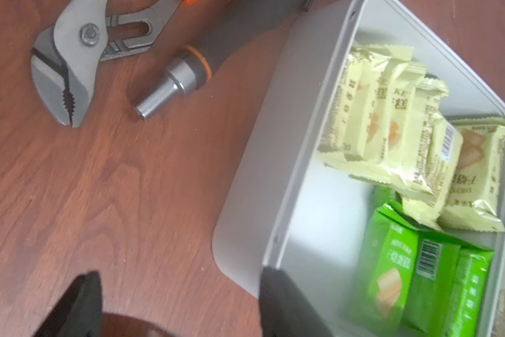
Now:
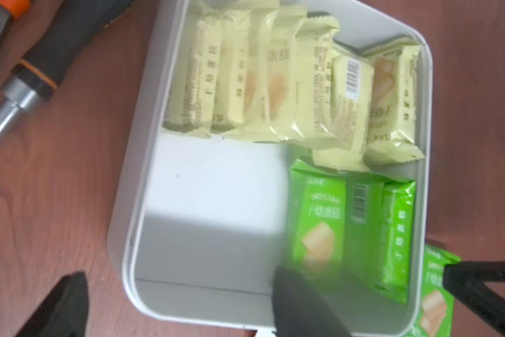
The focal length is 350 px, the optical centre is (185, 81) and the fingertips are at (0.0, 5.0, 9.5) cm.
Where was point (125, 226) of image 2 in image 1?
[263, 225]
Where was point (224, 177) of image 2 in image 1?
[317, 202]
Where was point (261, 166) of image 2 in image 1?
[347, 201]
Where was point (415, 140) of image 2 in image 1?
[496, 213]
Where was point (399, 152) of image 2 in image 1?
[479, 221]
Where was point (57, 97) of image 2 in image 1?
[202, 88]
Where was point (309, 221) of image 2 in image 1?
[385, 264]
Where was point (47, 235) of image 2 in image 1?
[165, 215]
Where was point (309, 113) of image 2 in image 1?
[412, 163]
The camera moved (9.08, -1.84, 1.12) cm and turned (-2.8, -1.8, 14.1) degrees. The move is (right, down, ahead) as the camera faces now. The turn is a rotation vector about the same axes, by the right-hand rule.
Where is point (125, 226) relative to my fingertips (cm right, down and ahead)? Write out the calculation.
Same point in image 1: (263, 225)
Lens distortion: small
With the camera's turn undone = (263, 225) rotated by (2.8, 1.8, -14.1) degrees = (304, 182)
Shift in x = 304 - 125 = 179 px
Pixels from centre = 304 - 185 = 119 px
Depth = (focal length * move right - pixels from centre * move ahead) / shift = (350 * 9.08 - 119 * 1.12) / 179 = (3178 - 133.28) / 179 = 3044.72 / 179 = 17.0 cm
Right of the camera ~ -2.9 cm
Down from the camera ~ 6.6 cm
Offset = (right, down, depth) - fingertips = (-2.9, 6.6, 17.0) - (0.0, 5.0, 9.5) = (-2.9, 1.6, 7.5) cm
Between the fingers? no
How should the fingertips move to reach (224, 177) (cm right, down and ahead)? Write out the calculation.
Same point in image 1: (317, 202)
Lens distortion: small
With the camera's turn undone = (317, 202) rotated by (2.8, 1.8, -14.1) degrees = (351, 148)
Shift in x = 351 - 224 = 127 px
Pixels from centre = 351 - 185 = 166 px
Depth = (focal length * move right - pixels from centre * move ahead) / shift = (350 * 9.08 - 166 * 1.12) / 127 = (3178 - 185.92) / 127 = 2992.08 / 127 = 23.6 cm
Right of the camera ~ 2.6 cm
Down from the camera ~ 6.0 cm
Offset = (right, down, depth) - fingertips = (2.6, 6.0, 23.6) - (0.0, 5.0, 9.5) = (2.6, 1.0, 14.1) cm
Between the fingers? no
